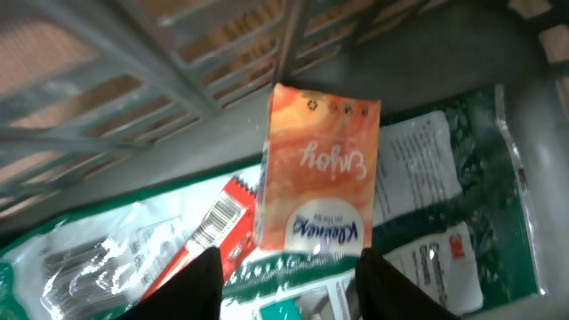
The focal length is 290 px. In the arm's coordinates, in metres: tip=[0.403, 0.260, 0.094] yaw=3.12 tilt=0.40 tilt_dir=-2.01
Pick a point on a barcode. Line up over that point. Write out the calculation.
Barcode: pixel (218, 221)
Where the gripper would land: (273, 233)
Offset right in the image ~ -0.025 m
Offset up in the image ~ -0.002 m
Image right, in the arm's axes = (cos(yaw), sin(yaw)) = (cos(3.12), sin(3.12)) = (-1.000, 0.022)
Image up, in the arm's axes = (-sin(yaw), cos(yaw)) = (-0.022, -1.000)
Move = offset right * image right + offset up * image up = -0.025 * (-1.000, 0.022) + (-0.002) * (-0.022, -1.000) = (0.025, 0.001) m
Target = tip + move = (0.403, 0.260) + (0.025, 0.001) = (0.428, 0.261) m
Distance to move = sqrt(0.025**2 + 0.001**2) = 0.025 m
Lined up before moving (within 0.02 m)? 0.025 >= 0.02, so no
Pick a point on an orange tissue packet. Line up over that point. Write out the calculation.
Orange tissue packet: pixel (321, 169)
Where the gripper would land: (273, 233)
Offset right in the image ~ 0.020 m
Offset up in the image ~ 0.027 m
Image right, in the arm's axes = (cos(yaw), sin(yaw)) = (cos(3.12), sin(3.12)) = (-1.000, 0.022)
Image up, in the arm's axes = (-sin(yaw), cos(yaw)) = (-0.022, -1.000)
Move = offset right * image right + offset up * image up = 0.020 * (-1.000, 0.022) + 0.027 * (-0.022, -1.000) = (-0.021, -0.027) m
Target = tip + move = (0.403, 0.260) + (-0.021, -0.027) = (0.382, 0.233) m
Distance to move = sqrt((-0.021)**2 + (-0.027)**2) = 0.034 m
Lined up before moving (within 0.02 m)? 0.034 >= 0.02, so no
